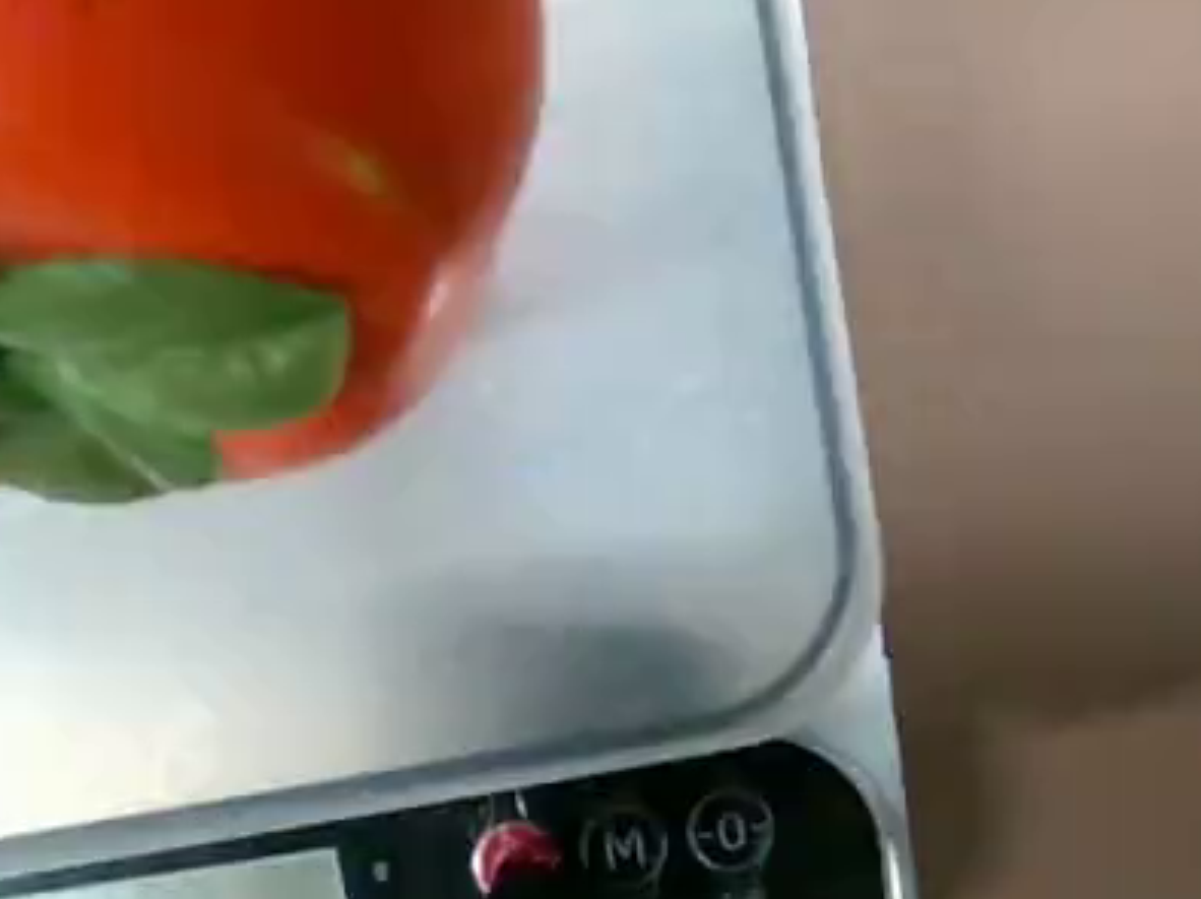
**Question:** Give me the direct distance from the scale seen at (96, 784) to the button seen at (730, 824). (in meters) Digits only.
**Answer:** 0.081

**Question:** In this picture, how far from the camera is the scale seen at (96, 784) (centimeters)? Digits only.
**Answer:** 14.3

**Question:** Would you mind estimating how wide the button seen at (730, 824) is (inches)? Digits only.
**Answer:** 0.5

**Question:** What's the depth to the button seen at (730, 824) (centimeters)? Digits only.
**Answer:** 16.2

